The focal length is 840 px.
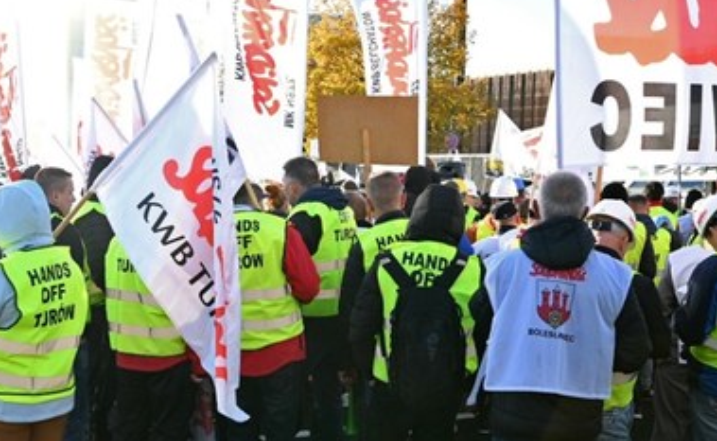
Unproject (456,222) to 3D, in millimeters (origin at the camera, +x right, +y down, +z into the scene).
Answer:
(489, 12, 4291)

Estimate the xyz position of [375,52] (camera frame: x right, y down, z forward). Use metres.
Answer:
(0.19, -2.01, 10.20)

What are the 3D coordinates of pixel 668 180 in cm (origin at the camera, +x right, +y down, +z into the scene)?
(897, -113, 2555)

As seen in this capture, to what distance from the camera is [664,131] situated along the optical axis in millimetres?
4043

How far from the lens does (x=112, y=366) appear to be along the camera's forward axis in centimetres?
557

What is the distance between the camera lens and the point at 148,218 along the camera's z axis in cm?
412

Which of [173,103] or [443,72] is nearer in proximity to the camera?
[173,103]

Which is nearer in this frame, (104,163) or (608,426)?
(608,426)

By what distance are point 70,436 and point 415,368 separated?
7.73 feet

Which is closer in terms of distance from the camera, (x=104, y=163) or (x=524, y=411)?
(x=524, y=411)

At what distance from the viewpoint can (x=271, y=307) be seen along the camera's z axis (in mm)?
4797

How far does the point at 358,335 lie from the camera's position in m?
4.34

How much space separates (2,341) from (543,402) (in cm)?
240

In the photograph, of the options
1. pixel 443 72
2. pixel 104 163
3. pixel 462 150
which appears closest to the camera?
pixel 104 163

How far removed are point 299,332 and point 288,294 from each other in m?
0.25

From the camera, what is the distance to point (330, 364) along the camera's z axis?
587 cm

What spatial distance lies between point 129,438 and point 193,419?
48 centimetres

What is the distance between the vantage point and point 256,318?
4762 mm

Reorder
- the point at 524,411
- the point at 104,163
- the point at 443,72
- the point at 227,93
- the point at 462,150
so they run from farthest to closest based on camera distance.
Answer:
1. the point at 462,150
2. the point at 443,72
3. the point at 227,93
4. the point at 104,163
5. the point at 524,411

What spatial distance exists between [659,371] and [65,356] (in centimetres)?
375

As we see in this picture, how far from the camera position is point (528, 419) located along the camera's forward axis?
351 cm

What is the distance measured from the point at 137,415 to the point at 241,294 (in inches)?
37.6

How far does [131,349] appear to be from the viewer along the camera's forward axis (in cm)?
467
